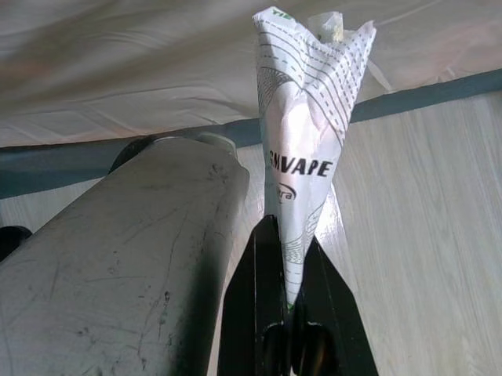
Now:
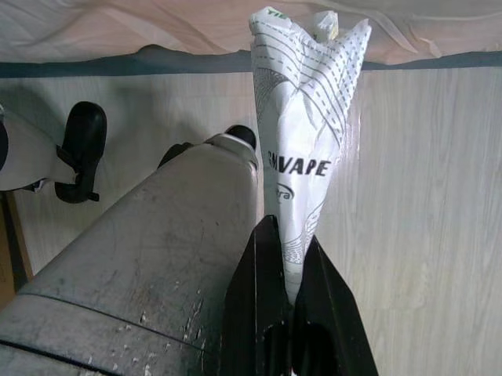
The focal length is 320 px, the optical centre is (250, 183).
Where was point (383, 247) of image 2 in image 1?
[406, 329]
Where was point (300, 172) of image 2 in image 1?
moved
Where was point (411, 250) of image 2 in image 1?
[441, 325]
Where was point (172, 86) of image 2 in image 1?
hidden
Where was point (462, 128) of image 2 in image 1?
[447, 168]
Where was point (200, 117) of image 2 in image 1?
hidden
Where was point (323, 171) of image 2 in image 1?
moved
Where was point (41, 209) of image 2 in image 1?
out of view
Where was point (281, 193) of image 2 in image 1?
moved
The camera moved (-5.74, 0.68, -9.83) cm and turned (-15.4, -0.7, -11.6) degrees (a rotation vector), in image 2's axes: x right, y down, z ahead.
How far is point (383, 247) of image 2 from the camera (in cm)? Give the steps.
In image 1: (406, 329)
Lens distortion: small
Corrected for the turn = (406, 329) rotated by (15.4, 0.7, 11.6) degrees = (375, 261)
Shift in y = 261 - 247 = 14 px
Pixels from centre = 261 - 183 = 78 px
Depth = (focal length × move down - pixels from centre × move ahead) / shift = (320 × 0.68 - 78 × (-9.83)) / 14 = (217.6 - (-766.74)) / 14 = 984.34 / 14 = 70.3 cm
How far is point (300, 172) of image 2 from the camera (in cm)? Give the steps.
In image 1: it moved, so can't triangulate
Depth ≈ 6.7 cm
